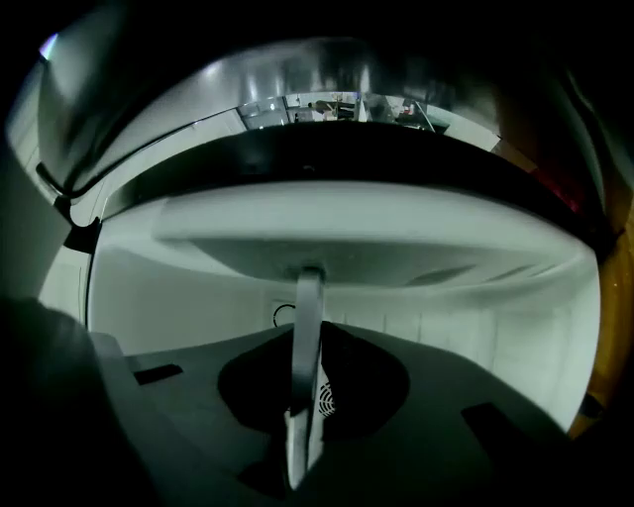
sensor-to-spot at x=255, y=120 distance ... 14.6 ft.
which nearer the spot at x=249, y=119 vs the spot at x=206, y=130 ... The spot at x=206, y=130.
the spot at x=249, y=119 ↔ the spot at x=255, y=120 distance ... 0.8 ft.
